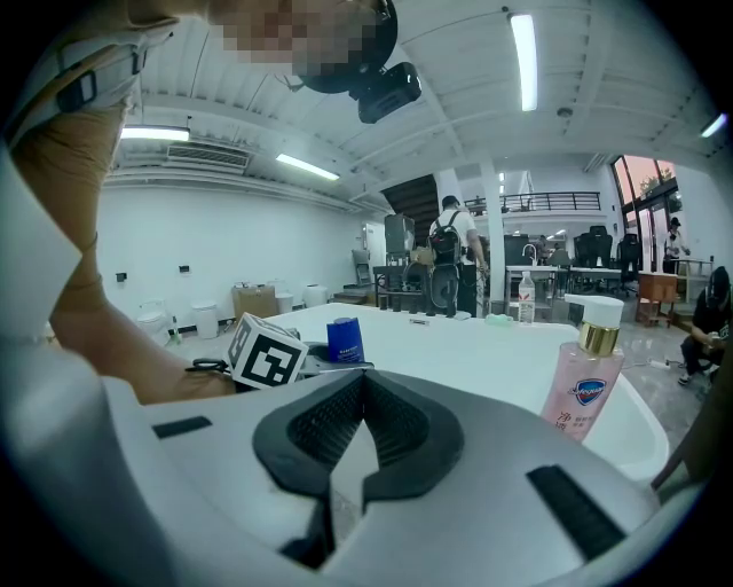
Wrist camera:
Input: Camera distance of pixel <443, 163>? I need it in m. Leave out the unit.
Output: 2.43
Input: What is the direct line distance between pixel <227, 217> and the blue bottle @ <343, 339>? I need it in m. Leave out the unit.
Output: 3.64
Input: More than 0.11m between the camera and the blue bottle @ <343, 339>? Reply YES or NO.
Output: YES
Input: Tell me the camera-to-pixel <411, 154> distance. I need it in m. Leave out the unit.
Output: 2.53
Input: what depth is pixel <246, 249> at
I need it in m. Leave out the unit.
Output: 2.87
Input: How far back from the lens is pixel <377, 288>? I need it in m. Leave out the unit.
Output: 3.15
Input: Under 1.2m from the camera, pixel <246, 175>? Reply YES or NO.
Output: NO
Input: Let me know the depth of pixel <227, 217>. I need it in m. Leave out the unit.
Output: 2.54
